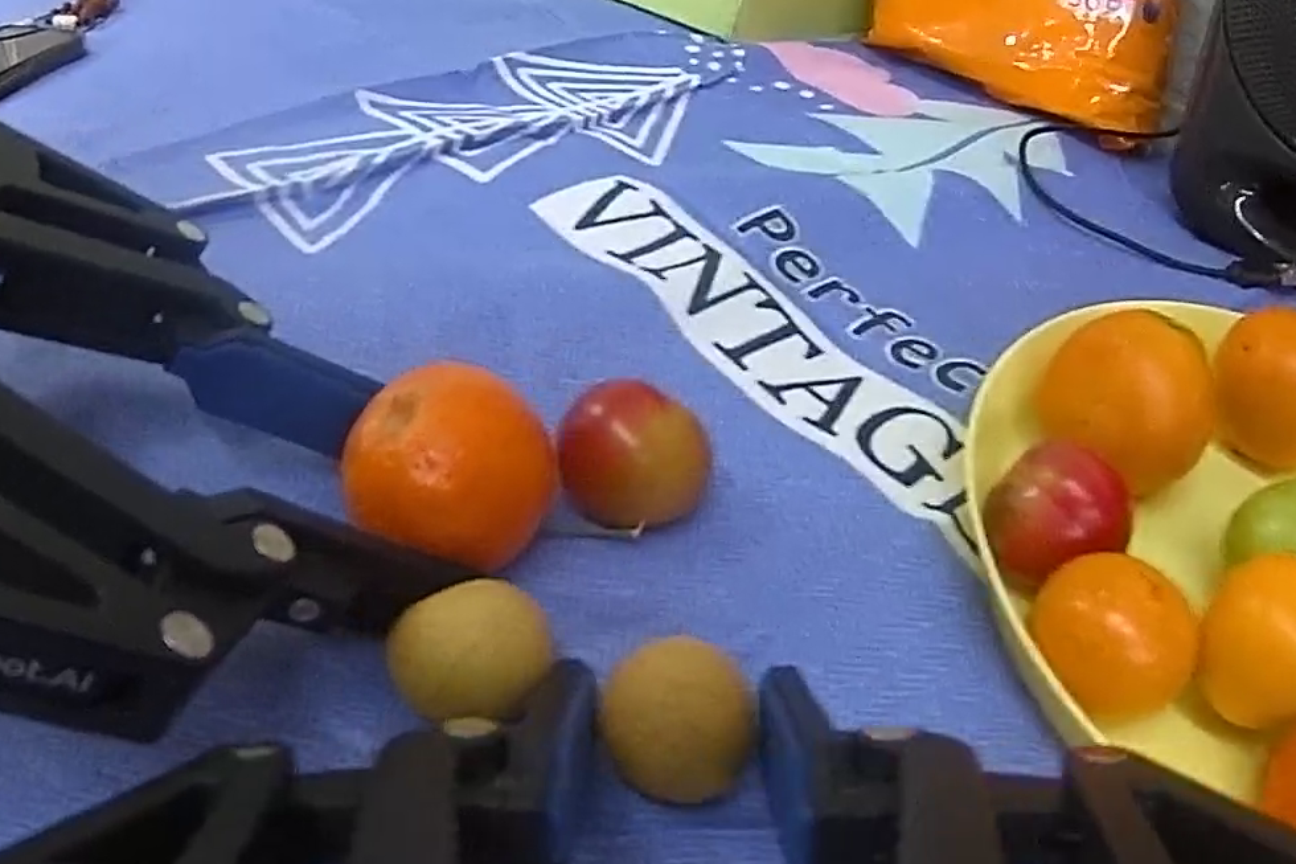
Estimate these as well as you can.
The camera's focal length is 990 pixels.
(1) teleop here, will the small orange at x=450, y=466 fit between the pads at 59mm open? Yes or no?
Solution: Yes.
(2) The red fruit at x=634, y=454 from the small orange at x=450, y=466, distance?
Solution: ~40mm.
